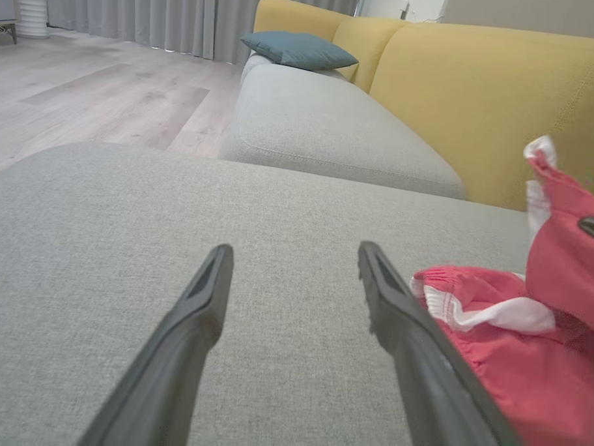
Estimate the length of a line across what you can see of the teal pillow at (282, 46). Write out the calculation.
Real span ≈ 64.7 cm
Opposite edges: (241, 38), (357, 61)
Span in pixels = √((357 − 241)² + (61 − 38)²) = 118 px
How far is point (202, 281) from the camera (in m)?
0.088
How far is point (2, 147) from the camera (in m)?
1.044
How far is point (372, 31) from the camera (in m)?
1.673
